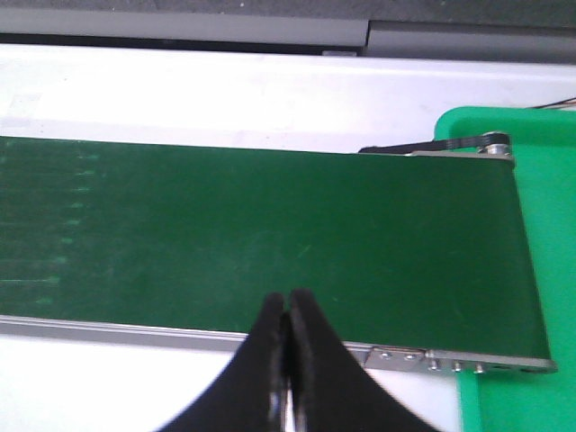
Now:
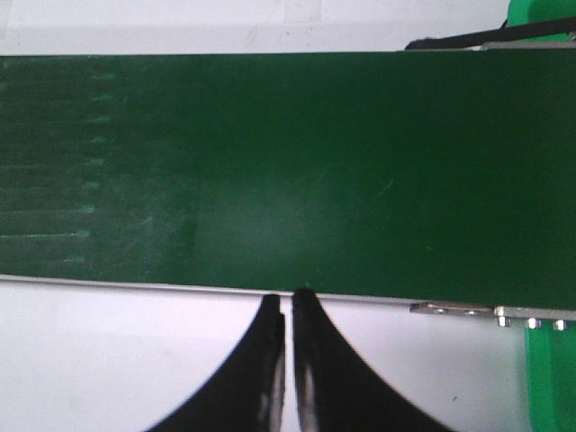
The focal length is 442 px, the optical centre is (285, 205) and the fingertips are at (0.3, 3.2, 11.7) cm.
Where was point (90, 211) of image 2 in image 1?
[62, 261]
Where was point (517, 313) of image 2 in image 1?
[443, 356]
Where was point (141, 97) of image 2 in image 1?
[117, 174]
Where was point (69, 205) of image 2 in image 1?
[45, 256]
